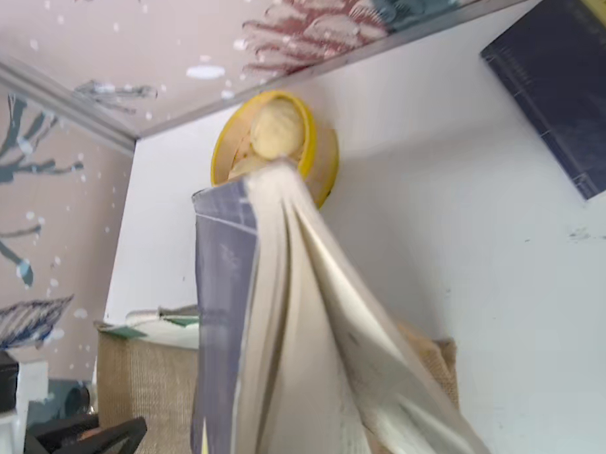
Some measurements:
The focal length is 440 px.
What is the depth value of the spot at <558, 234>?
I'd say 16.9 inches.
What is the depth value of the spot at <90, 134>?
I'd say 32.7 inches.
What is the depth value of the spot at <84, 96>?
I'd say 30.8 inches.
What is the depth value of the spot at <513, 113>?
I'd say 19.0 inches.
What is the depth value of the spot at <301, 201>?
I'd say 4.4 inches.
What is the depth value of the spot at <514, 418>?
I'd say 15.9 inches.
